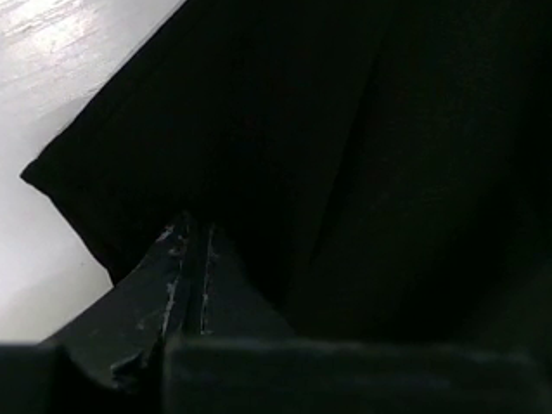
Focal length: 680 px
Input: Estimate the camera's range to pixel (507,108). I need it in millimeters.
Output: 142
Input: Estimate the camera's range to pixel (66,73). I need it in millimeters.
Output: 133
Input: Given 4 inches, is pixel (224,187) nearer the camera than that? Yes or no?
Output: No.
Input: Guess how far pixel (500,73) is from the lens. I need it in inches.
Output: 5
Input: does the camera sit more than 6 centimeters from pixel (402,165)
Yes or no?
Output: Yes.
